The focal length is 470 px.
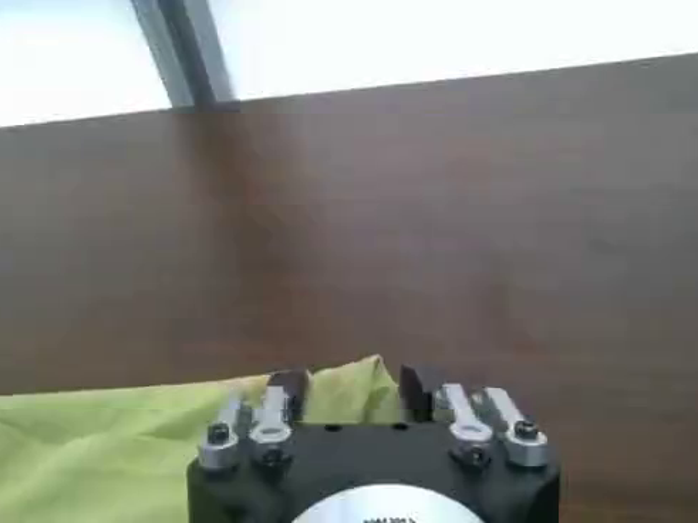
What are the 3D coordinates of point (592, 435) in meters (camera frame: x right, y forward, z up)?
(0.103, 0.197, -0.074)

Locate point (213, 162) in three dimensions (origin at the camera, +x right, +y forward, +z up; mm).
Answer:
(-126, 430, 92)

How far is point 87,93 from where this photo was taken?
27.46 inches

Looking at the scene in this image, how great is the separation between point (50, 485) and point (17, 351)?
11.5 centimetres

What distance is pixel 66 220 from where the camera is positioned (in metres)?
0.388

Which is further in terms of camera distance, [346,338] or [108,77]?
[108,77]

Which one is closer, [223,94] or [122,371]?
[122,371]

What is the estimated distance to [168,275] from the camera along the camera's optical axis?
12.40 inches

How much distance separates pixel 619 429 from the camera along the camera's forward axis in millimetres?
198

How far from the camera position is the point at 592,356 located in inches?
8.88

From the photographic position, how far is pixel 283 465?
0.404 feet

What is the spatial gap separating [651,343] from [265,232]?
0.243 metres

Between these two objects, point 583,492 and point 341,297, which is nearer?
point 583,492

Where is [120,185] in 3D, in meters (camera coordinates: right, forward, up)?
(-0.214, 0.425, 0.071)

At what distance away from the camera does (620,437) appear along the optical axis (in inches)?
7.68

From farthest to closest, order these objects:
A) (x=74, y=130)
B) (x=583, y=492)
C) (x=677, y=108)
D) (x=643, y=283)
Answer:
(x=74, y=130) > (x=677, y=108) > (x=643, y=283) > (x=583, y=492)

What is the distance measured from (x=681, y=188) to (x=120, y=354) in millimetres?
369

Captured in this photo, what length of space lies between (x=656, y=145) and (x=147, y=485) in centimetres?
39.5

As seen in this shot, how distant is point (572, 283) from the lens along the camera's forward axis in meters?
0.261

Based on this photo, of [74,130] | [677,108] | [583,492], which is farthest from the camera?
[74,130]

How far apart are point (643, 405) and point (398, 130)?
299mm

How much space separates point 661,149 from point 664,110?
6.4 cm

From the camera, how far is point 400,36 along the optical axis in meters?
0.649
